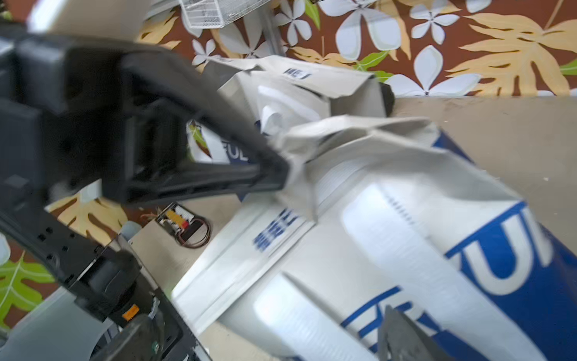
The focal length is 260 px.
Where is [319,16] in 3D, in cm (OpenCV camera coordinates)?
(8.8, -44.8, 77.2)

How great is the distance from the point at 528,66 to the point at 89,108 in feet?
2.487

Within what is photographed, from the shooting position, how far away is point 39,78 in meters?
0.077

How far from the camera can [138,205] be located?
0.123 metres

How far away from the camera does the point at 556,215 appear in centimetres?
37.3

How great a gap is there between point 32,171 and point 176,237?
51.1cm

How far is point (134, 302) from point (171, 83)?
428mm

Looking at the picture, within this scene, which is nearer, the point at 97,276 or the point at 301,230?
the point at 301,230

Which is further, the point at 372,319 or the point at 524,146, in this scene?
the point at 524,146

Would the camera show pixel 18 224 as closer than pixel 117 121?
No

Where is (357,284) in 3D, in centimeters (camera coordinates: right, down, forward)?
(3.6, 5.2, 14.3)

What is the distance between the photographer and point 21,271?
0.524m

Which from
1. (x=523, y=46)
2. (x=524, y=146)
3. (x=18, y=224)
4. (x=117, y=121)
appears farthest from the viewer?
(x=523, y=46)

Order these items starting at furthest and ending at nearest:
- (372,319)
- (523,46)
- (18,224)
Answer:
(523,46)
(18,224)
(372,319)

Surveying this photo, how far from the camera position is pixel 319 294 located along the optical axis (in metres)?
0.145

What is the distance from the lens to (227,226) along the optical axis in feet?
0.511

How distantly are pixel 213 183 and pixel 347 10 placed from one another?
75.3 cm

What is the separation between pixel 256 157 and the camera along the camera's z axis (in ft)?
0.397

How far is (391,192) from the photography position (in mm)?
137

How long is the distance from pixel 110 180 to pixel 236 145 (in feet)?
0.204

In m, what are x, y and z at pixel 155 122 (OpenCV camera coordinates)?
(-0.061, -0.025, 0.113)

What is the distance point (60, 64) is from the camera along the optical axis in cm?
7.6

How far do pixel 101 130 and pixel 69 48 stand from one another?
39 millimetres
